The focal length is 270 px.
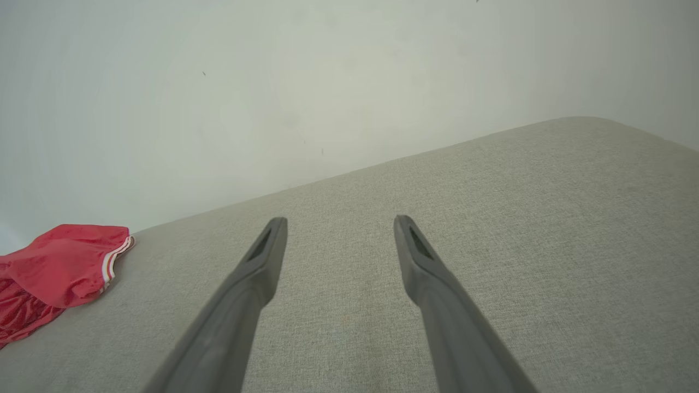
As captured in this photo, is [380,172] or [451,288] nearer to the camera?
[451,288]

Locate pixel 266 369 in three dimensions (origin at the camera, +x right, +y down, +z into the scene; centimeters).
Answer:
(-6.9, 12.5, 21.7)

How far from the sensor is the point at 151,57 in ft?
1.850

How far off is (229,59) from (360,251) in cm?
53.3

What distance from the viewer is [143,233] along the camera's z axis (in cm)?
55.8

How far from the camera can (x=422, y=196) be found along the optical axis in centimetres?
33.6

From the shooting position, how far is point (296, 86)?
58.3 centimetres

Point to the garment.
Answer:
(59,267)

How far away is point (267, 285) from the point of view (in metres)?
0.088

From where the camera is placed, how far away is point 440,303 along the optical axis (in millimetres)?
74

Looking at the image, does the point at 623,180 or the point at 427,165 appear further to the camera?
the point at 427,165

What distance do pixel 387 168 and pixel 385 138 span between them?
214 mm

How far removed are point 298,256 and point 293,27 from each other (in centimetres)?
47.8

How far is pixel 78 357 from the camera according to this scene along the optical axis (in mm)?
292

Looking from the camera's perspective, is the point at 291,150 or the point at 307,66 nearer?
the point at 307,66

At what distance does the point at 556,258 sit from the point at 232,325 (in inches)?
9.73

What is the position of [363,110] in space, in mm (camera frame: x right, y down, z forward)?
(29, -242, 601)

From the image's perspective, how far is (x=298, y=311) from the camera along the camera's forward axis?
25.0 centimetres
